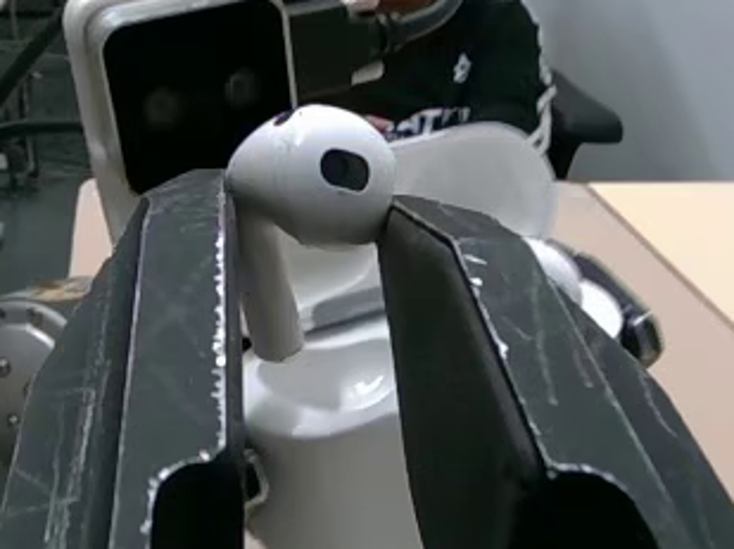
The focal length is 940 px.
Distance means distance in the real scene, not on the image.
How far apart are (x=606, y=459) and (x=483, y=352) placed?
11mm

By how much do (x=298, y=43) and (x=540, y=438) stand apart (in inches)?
6.14

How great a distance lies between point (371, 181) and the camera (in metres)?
0.091

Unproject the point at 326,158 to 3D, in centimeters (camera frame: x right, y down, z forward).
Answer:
(-0.4, -1.2, 9.3)

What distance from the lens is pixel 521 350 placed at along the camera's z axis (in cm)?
7.1

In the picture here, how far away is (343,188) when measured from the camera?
0.297 ft

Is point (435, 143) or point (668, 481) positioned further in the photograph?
point (435, 143)

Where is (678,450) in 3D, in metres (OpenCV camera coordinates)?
(0.020, 0.011, 0.066)

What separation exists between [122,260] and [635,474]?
40 mm

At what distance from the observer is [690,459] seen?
66mm

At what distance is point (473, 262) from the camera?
79 mm

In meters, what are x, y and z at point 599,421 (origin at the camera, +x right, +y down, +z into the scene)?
(0.015, 0.010, 0.067)

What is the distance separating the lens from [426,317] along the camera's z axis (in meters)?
0.086

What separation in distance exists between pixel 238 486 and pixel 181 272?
0.062 feet

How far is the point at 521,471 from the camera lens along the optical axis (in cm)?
6.5

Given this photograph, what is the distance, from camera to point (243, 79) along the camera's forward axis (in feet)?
0.637

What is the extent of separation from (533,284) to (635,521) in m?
0.021

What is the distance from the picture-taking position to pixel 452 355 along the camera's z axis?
0.253 ft

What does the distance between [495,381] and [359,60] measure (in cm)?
15.9
